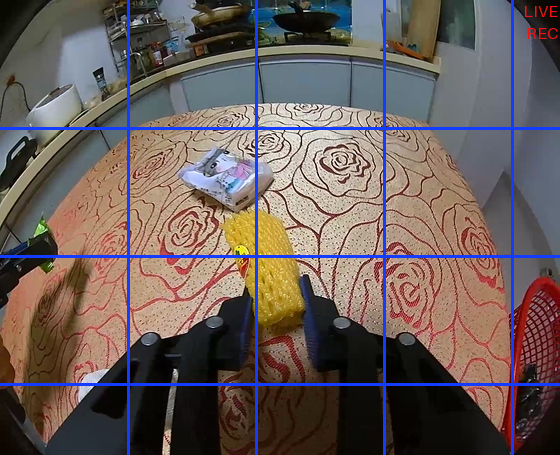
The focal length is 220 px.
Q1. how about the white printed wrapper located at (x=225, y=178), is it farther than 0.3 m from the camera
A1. No

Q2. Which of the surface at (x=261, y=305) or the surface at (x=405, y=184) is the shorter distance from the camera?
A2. The surface at (x=261, y=305) is closest.

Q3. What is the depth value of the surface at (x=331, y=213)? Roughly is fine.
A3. The depth is 0.17 m.

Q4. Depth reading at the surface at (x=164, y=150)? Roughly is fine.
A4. Close to 0.29 m.

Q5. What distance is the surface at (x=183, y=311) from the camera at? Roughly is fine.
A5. Its depth is about 0.13 m.

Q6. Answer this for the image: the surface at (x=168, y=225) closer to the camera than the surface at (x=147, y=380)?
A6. No

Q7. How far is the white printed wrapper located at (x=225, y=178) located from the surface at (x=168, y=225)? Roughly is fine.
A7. Roughly 0.07 m in a straight line.

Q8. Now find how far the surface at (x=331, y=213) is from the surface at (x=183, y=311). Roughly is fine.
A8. About 0.13 m apart.

